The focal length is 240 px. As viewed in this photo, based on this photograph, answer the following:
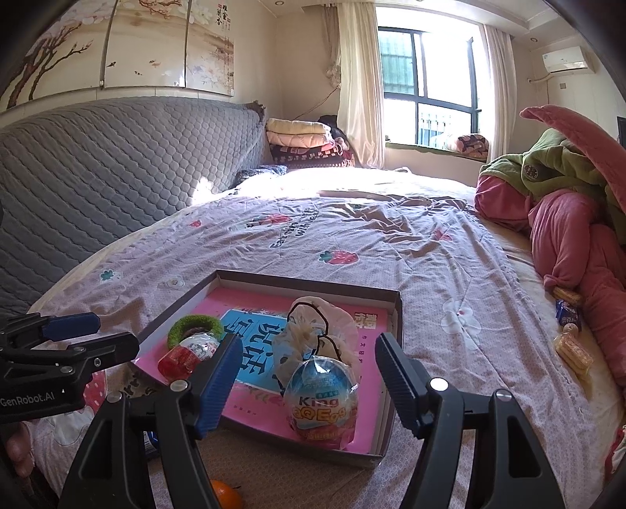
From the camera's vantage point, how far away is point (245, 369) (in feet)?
0.797

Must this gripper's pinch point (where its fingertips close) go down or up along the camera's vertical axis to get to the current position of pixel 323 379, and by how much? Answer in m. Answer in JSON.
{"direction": "down", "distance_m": 0.033}

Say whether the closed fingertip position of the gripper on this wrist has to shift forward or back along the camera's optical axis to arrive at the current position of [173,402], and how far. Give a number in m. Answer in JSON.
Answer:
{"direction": "back", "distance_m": 0.065}

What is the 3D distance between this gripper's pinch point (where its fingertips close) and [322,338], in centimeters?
9.0

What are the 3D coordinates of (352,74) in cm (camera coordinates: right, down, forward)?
(44.6, -212.3, 186.9)

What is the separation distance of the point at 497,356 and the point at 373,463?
0.216m

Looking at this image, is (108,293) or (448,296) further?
(108,293)

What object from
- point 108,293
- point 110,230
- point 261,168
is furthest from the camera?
point 261,168

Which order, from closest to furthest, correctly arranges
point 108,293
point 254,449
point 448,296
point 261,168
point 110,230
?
point 254,449 → point 448,296 → point 108,293 → point 110,230 → point 261,168

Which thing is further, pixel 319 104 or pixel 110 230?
pixel 319 104

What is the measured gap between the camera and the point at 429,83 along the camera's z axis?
2261 millimetres

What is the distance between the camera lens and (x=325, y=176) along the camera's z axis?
1.222m

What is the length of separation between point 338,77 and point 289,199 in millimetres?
2272

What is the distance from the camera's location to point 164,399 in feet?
0.211

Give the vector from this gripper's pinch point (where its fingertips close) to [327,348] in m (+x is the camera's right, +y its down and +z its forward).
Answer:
(0.014, 0.029, 0.078)

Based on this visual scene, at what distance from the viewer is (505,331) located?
0.255 metres

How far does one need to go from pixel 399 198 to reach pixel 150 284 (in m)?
0.801

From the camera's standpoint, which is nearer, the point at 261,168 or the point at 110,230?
the point at 110,230

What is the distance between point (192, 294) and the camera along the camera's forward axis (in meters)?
0.347

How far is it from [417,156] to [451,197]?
1.969 meters

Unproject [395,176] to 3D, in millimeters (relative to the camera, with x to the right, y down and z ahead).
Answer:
(509, -588, 1299)

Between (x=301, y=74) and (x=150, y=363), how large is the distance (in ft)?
9.908

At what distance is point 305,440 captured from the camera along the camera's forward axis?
0.144 m

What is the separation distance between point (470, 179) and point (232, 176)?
8.494 ft

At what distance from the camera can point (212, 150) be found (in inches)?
43.19

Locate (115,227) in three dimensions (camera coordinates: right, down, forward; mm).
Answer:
(-677, -162, 620)

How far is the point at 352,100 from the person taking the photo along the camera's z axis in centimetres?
202.7
